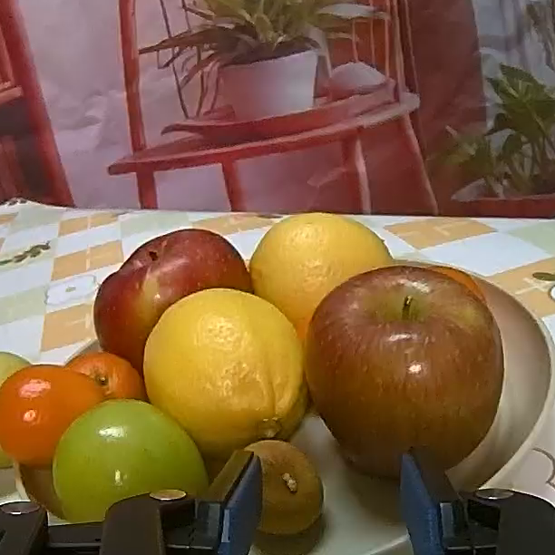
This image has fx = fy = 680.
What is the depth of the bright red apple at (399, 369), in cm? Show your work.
Actual size ≈ 5.8 cm
Edge pixels: (309, 387), (503, 350)
Size in pixels = √((503 − 309)² + (387 − 350)²) = 197 px
Distance = focal length × actual size ÷ size in pixels = 680 × 5.8 ÷ 197 = 20.0 cm
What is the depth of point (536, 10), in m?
0.960
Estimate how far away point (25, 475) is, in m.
0.202
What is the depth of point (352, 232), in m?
0.273
